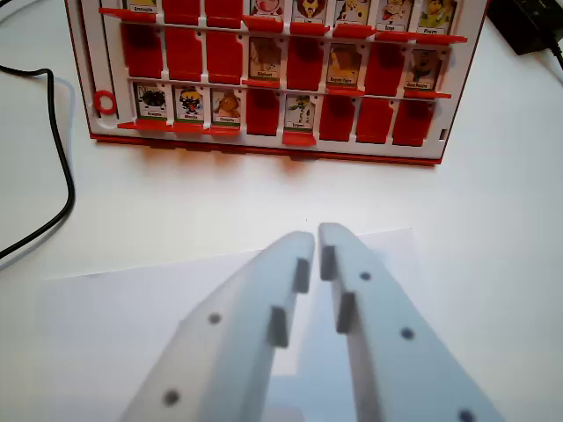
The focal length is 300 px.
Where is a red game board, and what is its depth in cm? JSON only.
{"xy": [273, 146], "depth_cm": 27.0}
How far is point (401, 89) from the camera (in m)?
0.25
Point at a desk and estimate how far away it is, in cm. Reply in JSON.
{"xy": [220, 206], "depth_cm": 26.0}
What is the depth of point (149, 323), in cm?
22.3
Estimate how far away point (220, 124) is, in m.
0.27
